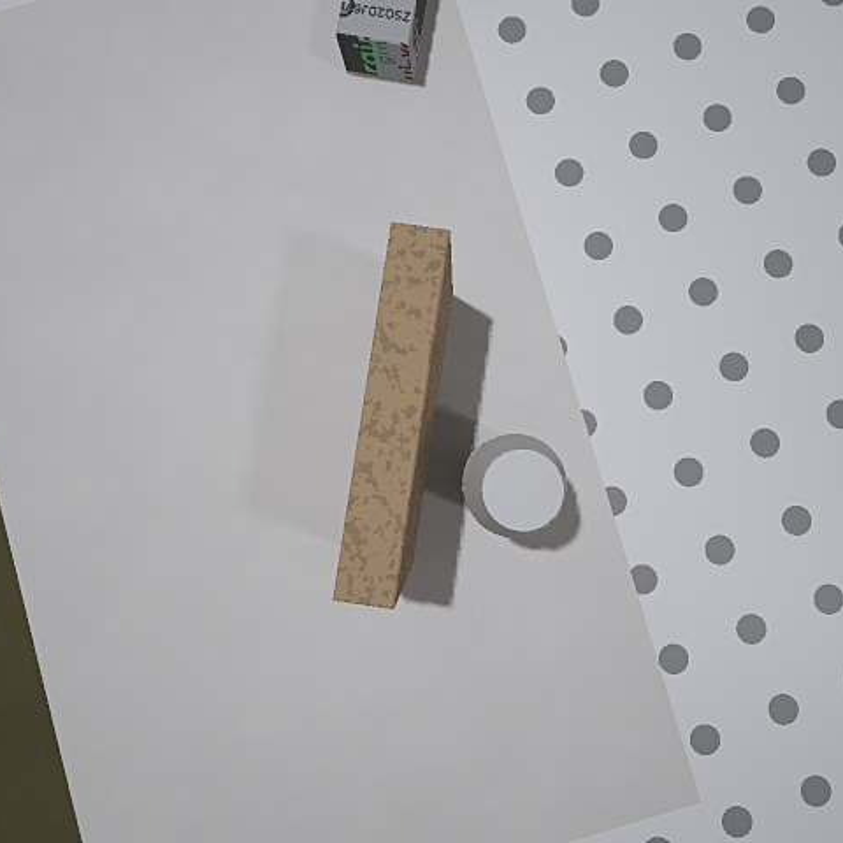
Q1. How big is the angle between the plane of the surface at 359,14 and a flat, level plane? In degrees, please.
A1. 0 deg

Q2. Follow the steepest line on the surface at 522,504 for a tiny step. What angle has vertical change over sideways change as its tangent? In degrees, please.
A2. 0 deg

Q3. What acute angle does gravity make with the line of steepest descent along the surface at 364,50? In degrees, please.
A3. 0 deg

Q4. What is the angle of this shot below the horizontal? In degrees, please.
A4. 85 deg

